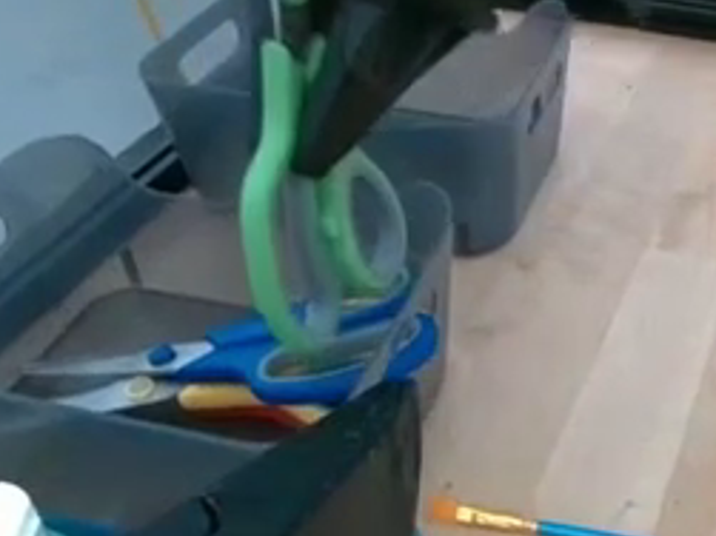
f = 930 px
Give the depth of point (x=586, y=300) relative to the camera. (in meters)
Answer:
Depth: 0.421 m.
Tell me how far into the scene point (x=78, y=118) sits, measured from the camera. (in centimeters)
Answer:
I'd say 236.8 cm.
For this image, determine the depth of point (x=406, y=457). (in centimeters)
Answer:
It's about 10.0 cm away.
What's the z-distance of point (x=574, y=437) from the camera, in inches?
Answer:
Its depth is about 14.3 in.
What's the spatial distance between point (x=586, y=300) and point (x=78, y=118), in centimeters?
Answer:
About 212.0 cm, straight-line.
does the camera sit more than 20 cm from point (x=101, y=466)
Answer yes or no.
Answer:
Yes
